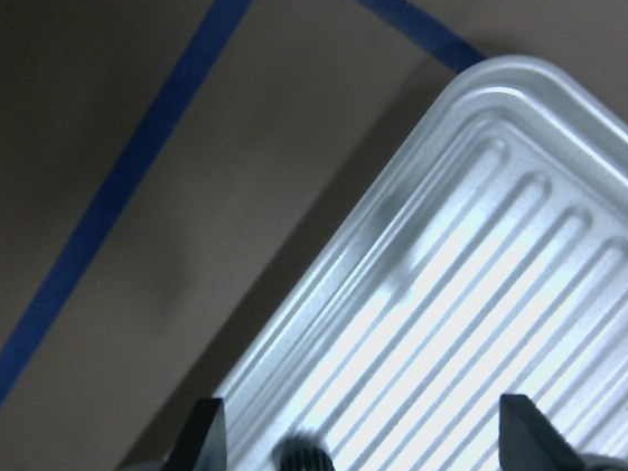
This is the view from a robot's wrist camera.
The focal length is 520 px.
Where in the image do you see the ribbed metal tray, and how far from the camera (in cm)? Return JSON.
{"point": [409, 181], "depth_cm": 18}

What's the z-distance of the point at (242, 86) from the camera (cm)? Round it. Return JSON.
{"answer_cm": 17}

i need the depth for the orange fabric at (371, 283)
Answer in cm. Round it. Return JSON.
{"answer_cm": null}

